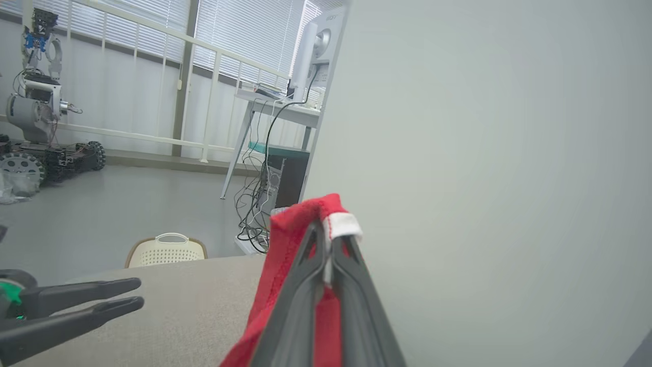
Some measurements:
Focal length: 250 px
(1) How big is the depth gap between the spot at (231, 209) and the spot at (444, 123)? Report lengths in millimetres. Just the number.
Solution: 1166
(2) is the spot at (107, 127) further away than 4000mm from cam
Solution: No.
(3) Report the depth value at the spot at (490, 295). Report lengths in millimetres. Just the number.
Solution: 533
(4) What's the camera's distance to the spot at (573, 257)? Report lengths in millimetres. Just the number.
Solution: 440
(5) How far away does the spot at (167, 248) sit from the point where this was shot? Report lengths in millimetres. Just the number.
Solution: 1004
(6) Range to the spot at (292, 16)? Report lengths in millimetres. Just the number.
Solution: 2337
